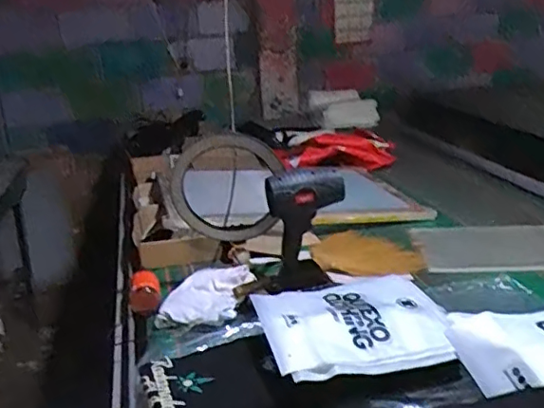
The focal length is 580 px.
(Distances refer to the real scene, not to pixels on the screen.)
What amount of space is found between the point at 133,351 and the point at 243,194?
537 mm

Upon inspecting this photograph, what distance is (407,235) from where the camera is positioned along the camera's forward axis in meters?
1.655

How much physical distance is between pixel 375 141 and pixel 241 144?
1.296 metres

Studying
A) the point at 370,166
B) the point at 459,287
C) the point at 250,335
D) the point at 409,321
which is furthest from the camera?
the point at 370,166

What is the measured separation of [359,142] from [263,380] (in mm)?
1669

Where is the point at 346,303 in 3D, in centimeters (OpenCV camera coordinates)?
(13.8, 18.5, 108.1)

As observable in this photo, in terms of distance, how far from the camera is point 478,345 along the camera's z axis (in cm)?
86.3

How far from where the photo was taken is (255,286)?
131.4 cm

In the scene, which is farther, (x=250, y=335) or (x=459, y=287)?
(x=459, y=287)

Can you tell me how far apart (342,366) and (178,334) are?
15.36 inches

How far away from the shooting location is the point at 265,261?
1457 mm

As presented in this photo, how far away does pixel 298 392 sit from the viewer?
2.944 ft

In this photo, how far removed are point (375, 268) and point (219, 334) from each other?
0.436 metres

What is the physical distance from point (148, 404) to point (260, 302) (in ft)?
0.922

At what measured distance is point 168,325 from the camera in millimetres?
1196

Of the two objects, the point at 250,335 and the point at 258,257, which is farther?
the point at 258,257

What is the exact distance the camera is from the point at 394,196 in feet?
6.647

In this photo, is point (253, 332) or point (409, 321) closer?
point (409, 321)

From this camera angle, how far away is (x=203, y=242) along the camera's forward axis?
4.912 ft

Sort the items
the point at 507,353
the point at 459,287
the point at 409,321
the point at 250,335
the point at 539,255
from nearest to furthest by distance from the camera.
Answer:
1. the point at 507,353
2. the point at 409,321
3. the point at 250,335
4. the point at 459,287
5. the point at 539,255

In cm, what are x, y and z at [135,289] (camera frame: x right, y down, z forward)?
(-29.7, 18.6, 125.9)

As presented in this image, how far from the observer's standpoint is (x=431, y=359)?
93.4cm

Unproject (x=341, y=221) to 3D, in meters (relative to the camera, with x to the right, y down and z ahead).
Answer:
(0.198, 0.050, 1.660)
